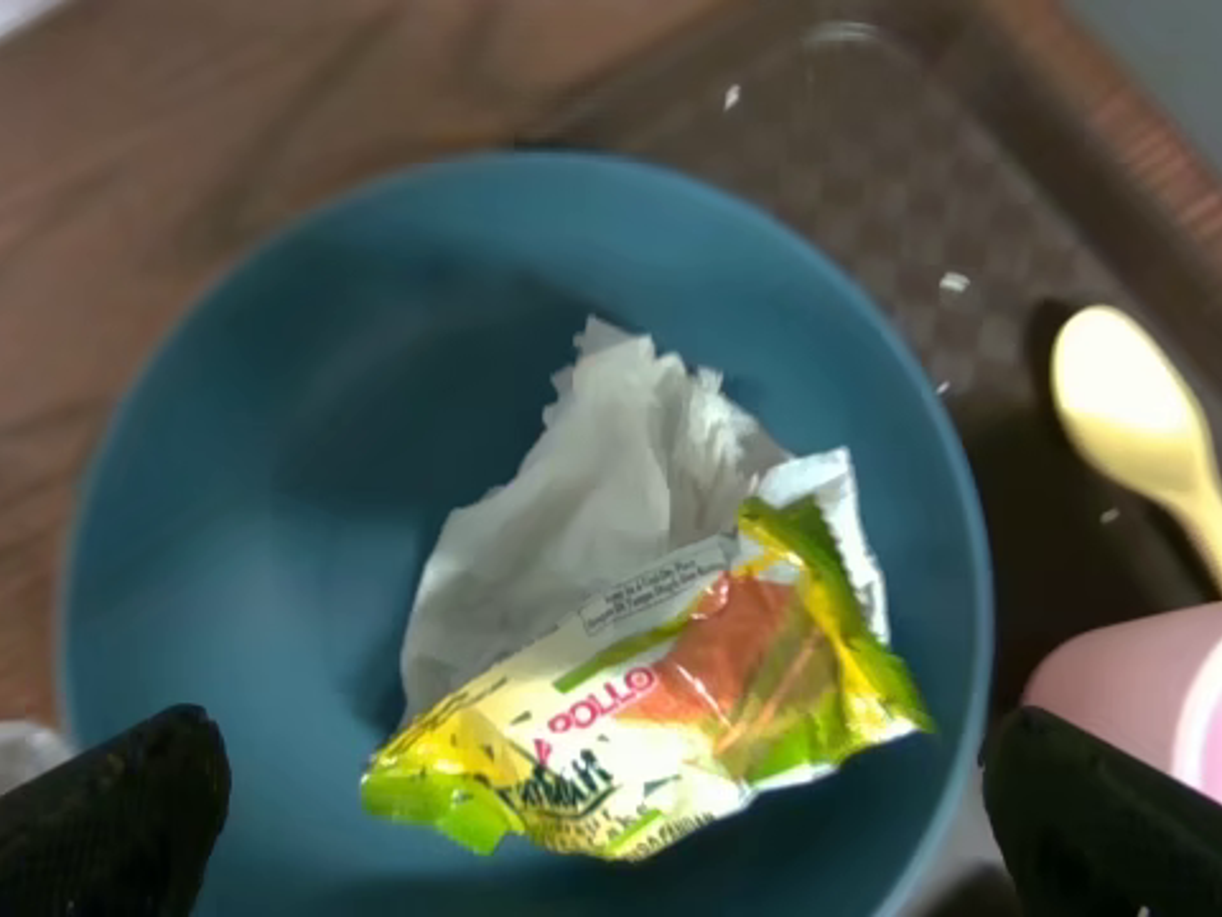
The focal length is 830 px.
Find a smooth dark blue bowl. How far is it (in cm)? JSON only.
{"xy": [266, 459], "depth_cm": 21.5}
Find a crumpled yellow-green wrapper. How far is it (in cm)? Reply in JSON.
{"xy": [647, 635], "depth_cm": 16.8}
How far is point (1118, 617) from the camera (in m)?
0.22
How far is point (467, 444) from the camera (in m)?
0.23
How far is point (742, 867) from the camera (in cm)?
19.7
